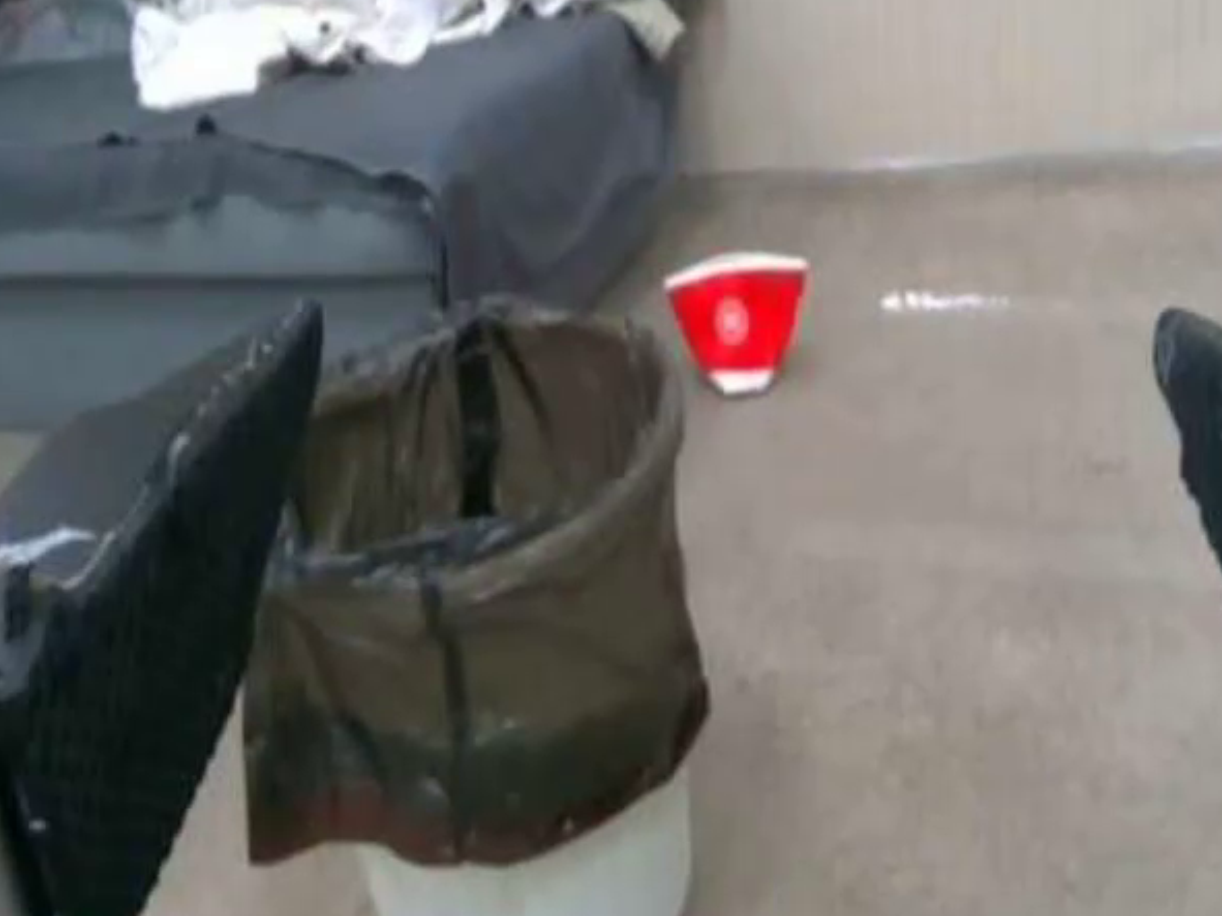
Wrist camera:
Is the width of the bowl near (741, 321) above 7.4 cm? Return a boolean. true
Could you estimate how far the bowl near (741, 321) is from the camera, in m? 1.089 m
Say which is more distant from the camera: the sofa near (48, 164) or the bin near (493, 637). the sofa
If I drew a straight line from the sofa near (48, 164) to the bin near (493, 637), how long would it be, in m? 0.950 m
